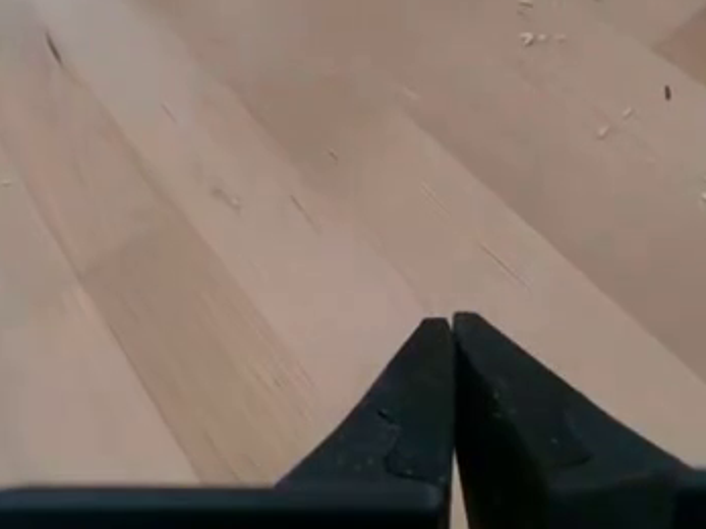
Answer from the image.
| the surface at (121,322)/the surface at (13,45) closer to camera | The surface at (121,322) |
| farther item, the surface at (27,202) vs the surface at (550,401) | The surface at (27,202) |
